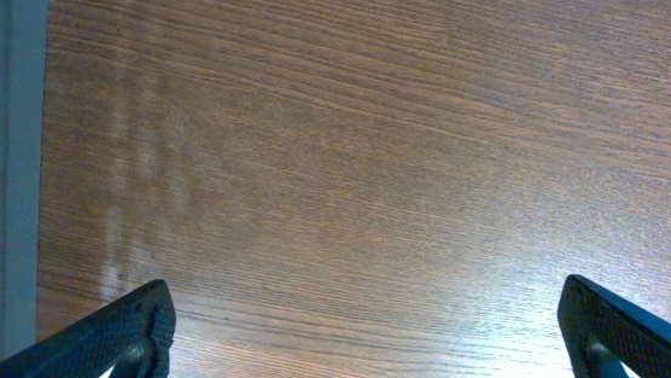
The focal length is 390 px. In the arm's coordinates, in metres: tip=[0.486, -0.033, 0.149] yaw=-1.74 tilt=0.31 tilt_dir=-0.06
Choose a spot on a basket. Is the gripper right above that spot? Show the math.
Basket: pixel (7, 124)
Where the gripper would land: (376, 178)
Error right in the picture ≈ -0.214 m
Error up in the picture ≈ 0.033 m
Picture right, in the arm's axes = (cos(yaw), sin(yaw)) = (cos(-1.74), sin(-1.74)) = (-0.168, -0.986)
Picture up, in the arm's axes = (-sin(yaw), cos(yaw)) = (0.986, -0.168)
Move = error right × picture right + error up × picture up = -0.214 × (-0.168, -0.986) + 0.033 × (0.986, -0.168) = (0.068, 0.205) m
New position = tip + move = (0.486, -0.033) + (0.068, 0.205) = (0.554, 0.172) m
Distance to move = √(0.068² + 0.205²) = 0.216 m
Lined up (within 0.02 m)? 0.216 ≥ 0.02, so no
